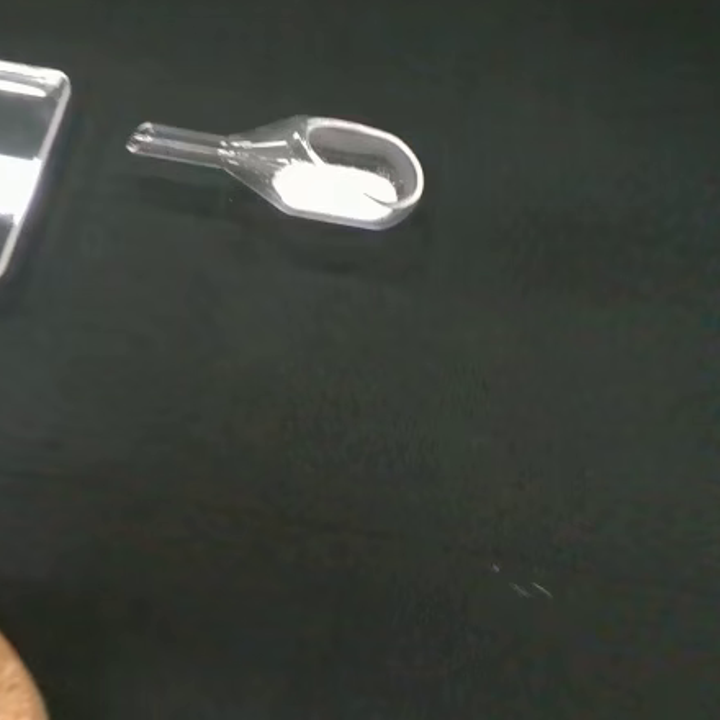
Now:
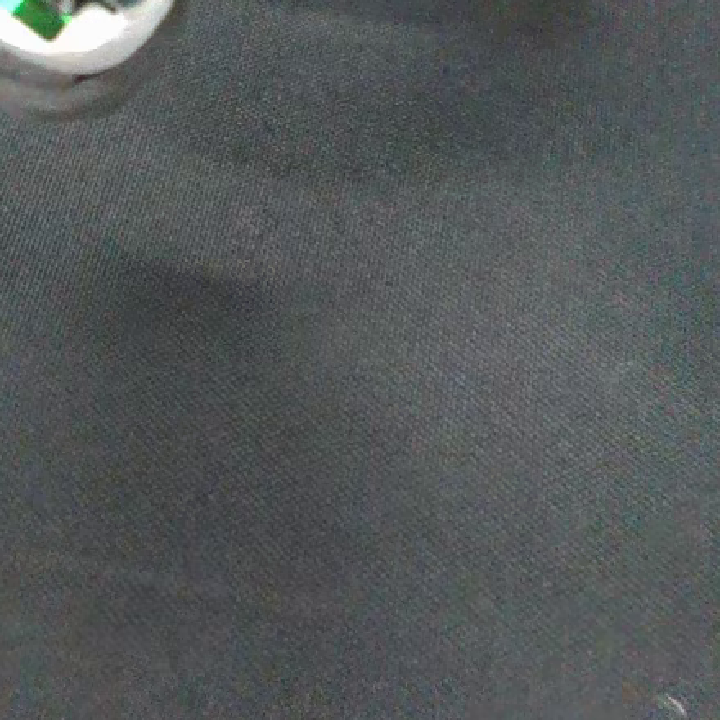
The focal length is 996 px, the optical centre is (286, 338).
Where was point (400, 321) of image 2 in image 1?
[394, 413]
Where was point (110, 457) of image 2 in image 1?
[274, 469]
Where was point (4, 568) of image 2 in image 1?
[234, 513]
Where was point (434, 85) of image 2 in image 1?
[407, 307]
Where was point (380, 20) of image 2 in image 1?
[382, 275]
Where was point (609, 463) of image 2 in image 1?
[482, 474]
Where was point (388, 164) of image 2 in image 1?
[387, 343]
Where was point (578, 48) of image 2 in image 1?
[471, 291]
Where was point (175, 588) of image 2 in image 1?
[305, 522]
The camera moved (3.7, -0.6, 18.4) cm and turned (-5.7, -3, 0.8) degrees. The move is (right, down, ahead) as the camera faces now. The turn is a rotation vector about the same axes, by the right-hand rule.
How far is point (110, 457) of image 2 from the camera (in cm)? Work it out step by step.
Same point in image 1: (274, 469)
Lens distortion: small
Corrected for the turn = (274, 469) rotated by (5.7, 3, -0.8) degrees = (327, 369)
Parallax in x = 327 - 110 = 217 px
Pixels from centre = 327 - 286 = 41 px
Depth = (focal length · move right - pixels from centre · move ahead) / parallax = (996 · 3.7 - 41 · 18.4) / 217 = (3685.2 - 754.4) / 217 = 2930.8 / 217 = 13.5 cm
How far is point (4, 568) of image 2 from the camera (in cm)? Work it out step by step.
Same point in image 1: (234, 513)
Lens distortion: small
Corrected for the turn = (234, 513) rotated by (5.7, 3, -0.8) degrees = (288, 412)
Parallax in x = 288 - 4 = 284 px
Pixels from centre = 288 - 286 = 2 px
Depth = (focal length · move right - pixels from centre · move ahead) / parallax = (996 · 3.7 - 2 · 18.4) / 284 = (3685.2 - 36.8) / 284 = 3648.4 / 284 = 12.8 cm
